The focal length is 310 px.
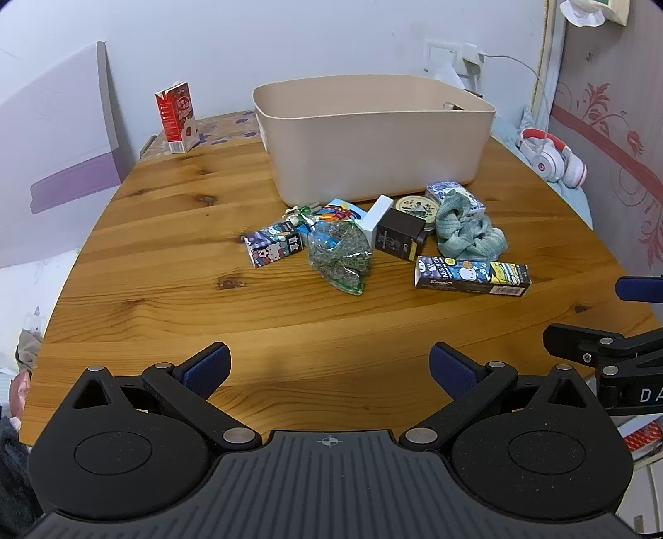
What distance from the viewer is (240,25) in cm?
50.5

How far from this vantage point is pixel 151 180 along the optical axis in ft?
1.444

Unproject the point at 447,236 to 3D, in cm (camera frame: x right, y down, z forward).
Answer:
(11.3, -3.3, 28.1)

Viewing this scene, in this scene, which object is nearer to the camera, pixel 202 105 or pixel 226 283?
pixel 226 283

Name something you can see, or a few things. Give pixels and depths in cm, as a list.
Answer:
- red carton [178, 116]: 45.3 cm
- beige bin [373, 137]: 28.5 cm
- black box [400, 234]: 27.8 cm
- long cartoon box [472, 275]: 24.9 cm
- green scrunchie [468, 230]: 29.7 cm
- small cartoon box [273, 248]: 28.8 cm

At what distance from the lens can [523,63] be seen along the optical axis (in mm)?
607

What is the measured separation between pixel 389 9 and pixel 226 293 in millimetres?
708

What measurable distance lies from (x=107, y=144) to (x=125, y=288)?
0.518 metres

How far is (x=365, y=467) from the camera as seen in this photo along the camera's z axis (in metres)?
0.051

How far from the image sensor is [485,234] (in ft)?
0.961

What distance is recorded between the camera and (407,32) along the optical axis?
0.559 metres

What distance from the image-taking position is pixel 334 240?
27.4 centimetres

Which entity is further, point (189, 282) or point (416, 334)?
point (189, 282)

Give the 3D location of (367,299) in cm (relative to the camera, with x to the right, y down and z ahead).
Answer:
(3.2, 2.4, 26.5)

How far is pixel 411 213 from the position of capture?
31.4 centimetres

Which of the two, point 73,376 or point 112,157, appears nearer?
point 73,376

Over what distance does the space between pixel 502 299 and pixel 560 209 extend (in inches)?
9.58

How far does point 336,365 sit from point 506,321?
15.5 centimetres
